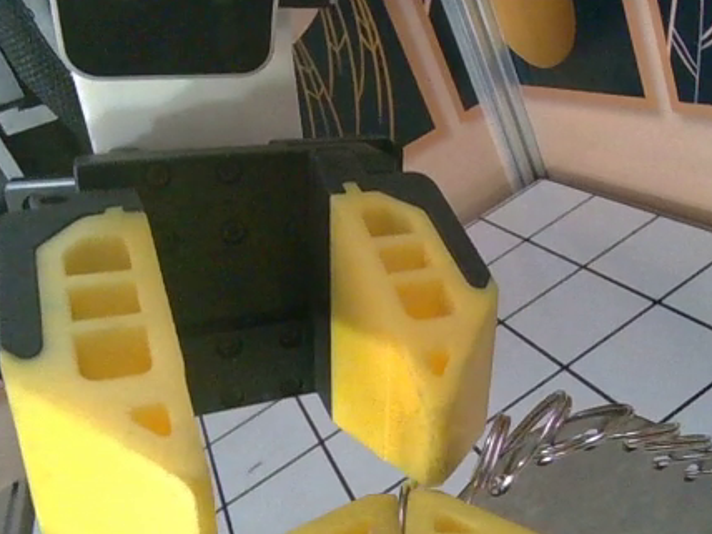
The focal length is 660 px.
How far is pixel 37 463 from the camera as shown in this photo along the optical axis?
100 millimetres

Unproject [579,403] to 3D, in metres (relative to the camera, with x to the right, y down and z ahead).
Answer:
(0.170, 0.104, 0.488)

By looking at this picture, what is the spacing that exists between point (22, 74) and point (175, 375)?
0.514 ft

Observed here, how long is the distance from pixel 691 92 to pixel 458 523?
584 millimetres

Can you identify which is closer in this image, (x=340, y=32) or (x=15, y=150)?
(x=15, y=150)

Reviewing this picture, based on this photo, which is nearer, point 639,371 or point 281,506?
point 639,371

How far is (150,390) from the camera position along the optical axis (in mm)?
98

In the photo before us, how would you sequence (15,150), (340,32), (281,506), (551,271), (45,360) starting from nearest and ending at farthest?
1. (45,360)
2. (15,150)
3. (281,506)
4. (551,271)
5. (340,32)

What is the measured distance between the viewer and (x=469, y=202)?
877 mm

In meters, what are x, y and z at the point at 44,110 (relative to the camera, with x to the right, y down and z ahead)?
(-0.103, -0.052, 0.225)

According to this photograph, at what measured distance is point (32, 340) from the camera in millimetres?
102

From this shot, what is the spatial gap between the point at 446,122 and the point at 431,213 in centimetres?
71.6

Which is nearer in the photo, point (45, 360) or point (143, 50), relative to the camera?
point (45, 360)

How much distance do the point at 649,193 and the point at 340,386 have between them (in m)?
0.625

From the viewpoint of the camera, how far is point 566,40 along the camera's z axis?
26.71 inches

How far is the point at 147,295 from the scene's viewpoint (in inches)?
4.42

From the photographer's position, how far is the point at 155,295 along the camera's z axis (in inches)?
4.44

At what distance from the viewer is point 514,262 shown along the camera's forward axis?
69.5 centimetres

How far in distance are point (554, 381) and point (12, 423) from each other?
60.6 cm

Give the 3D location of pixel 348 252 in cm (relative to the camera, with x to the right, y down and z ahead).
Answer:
(-0.1, -0.3, 13.4)

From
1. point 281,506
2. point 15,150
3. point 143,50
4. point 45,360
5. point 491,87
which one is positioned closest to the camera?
point 45,360

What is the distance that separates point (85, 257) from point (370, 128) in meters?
0.702

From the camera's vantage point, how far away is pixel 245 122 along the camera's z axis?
0.547 ft
